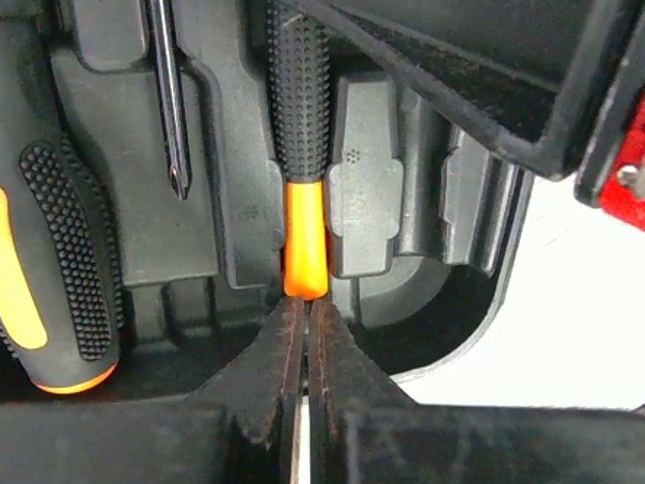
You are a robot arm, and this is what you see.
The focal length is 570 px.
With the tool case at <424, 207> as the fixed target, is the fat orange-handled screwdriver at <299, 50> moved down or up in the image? down
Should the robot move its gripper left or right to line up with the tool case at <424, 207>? right
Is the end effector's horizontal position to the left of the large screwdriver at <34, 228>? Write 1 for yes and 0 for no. 0
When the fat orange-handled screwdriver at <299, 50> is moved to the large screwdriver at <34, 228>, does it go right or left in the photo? left
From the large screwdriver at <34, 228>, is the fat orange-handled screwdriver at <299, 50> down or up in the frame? up
